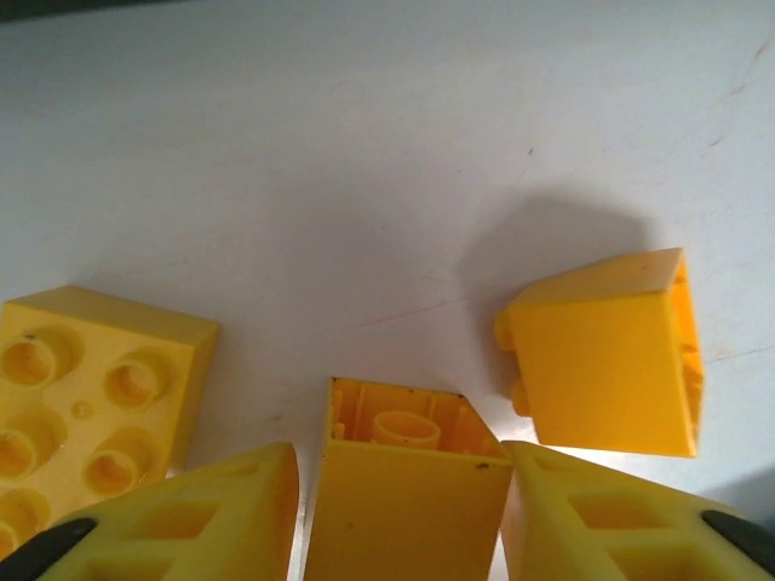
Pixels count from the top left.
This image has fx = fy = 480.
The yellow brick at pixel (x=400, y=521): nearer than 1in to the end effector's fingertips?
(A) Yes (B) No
A
